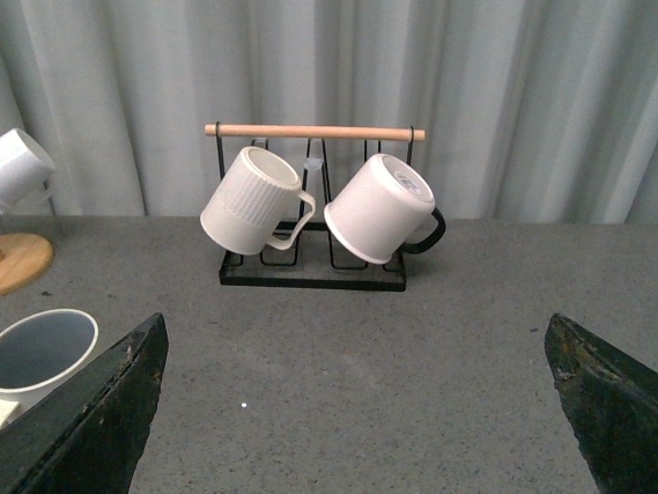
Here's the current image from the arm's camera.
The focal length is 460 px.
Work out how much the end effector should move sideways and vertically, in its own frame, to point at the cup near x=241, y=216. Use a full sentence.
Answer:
In the gripper's own frame, pointing the fingers straight at the cup near x=241, y=216 calls for a shift of 8.2 cm left and 17.0 cm down.
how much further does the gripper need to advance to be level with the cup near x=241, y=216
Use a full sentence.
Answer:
The remaining forward travel before the fingers are even with the cup near x=241, y=216 is 34.9 cm.
